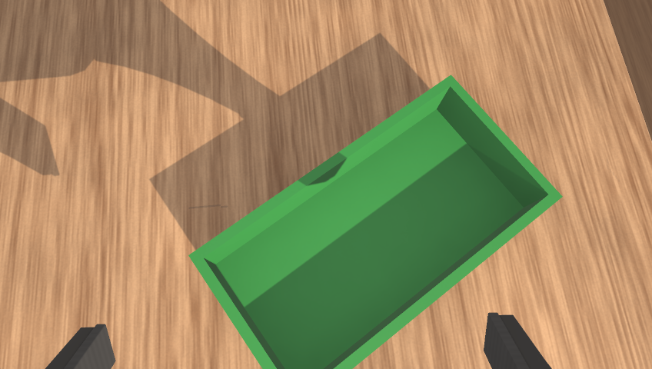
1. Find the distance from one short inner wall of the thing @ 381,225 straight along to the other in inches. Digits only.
4.1
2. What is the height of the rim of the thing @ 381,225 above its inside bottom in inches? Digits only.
0.7
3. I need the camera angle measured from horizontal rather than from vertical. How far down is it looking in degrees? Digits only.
73
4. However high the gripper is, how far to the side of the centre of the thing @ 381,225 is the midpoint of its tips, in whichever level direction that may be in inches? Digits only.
1.7
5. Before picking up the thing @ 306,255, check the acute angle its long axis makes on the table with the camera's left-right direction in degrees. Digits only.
37
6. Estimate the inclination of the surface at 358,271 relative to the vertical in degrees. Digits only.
90
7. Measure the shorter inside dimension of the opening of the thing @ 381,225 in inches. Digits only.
2.0
